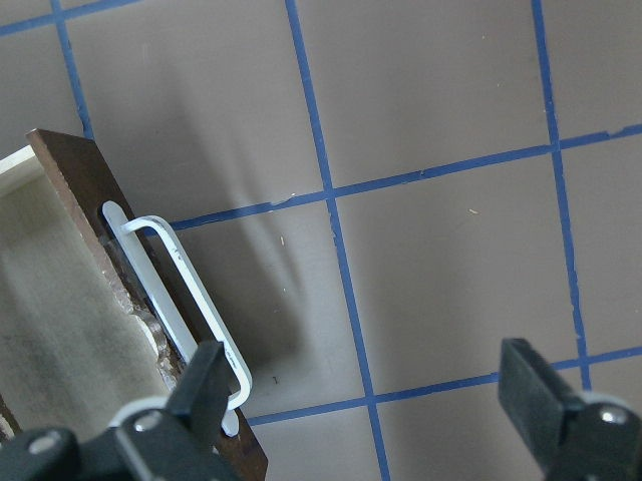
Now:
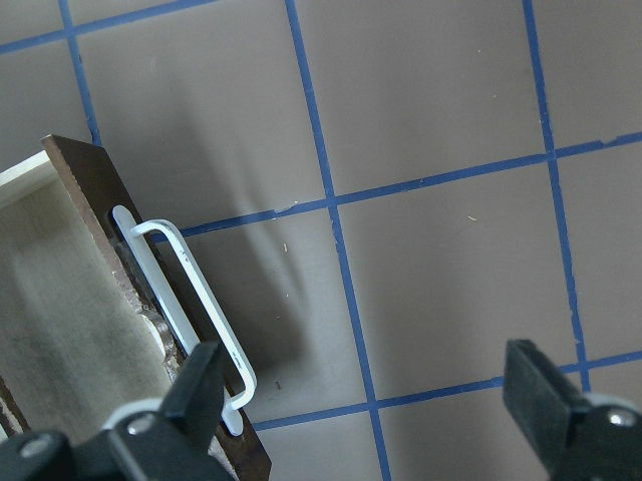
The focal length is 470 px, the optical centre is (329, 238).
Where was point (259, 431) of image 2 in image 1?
[256, 426]
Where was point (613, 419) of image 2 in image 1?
on the gripper
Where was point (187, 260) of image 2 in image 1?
[179, 258]
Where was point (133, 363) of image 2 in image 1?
[127, 360]
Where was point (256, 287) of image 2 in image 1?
[252, 281]
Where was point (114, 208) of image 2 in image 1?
[104, 205]
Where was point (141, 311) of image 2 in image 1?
[133, 311]
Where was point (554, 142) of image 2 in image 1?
[558, 133]
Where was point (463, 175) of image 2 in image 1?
[465, 167]
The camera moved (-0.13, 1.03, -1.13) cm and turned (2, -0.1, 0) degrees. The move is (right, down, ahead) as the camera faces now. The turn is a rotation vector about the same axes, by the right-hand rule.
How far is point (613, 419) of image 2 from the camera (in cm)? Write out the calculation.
In image 1: it moves with the camera, so can't triangulate
Depth: about 10.0 cm
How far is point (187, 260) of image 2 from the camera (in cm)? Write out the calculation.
In image 1: (179, 258)
Lens distortion: small
Without the rotation = (179, 258) rotated by (-2, 0.1, 0) degrees = (180, 274)
Shift in y = 274 - 260 = 14 px
Pixels from centre = 274 - 238 = 36 px
Depth = (focal length * move down - pixels from centre * move ahead) / shift = (470 * 1.03 - 36 * (-1.13)) / 14 = (484.1 - (-40.68)) / 14 = 524.78 / 14 = 37.5 cm
